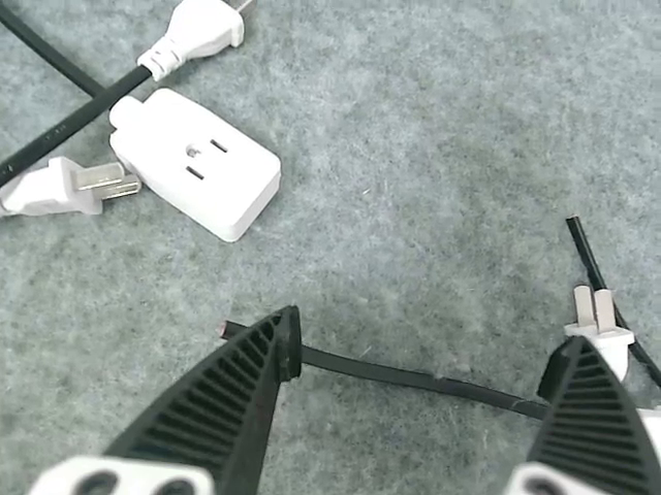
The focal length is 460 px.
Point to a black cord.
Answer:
(413,376)

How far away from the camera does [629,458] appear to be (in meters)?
0.078

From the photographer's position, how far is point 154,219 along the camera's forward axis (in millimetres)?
164

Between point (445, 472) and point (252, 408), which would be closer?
point (252, 408)

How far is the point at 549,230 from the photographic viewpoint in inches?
7.64

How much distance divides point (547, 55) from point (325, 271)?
146 mm

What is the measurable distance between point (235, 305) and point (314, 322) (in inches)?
1.12

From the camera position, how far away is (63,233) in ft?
0.516

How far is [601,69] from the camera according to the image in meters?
0.219

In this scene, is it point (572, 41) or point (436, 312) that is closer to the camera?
point (436, 312)

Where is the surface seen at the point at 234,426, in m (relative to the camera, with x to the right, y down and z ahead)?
(-0.019, 0.033, 0.086)

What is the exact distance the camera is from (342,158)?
18.3 centimetres

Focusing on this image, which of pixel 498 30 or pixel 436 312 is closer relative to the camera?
pixel 436 312

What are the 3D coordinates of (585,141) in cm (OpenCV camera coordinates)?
(10.9, -4.7, 20.8)

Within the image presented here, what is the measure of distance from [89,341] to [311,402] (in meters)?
0.076

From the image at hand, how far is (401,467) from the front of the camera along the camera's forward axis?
0.163 metres

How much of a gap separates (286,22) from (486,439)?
0.180 meters

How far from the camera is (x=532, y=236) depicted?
19.2 cm

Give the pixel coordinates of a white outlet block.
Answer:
[197,159]
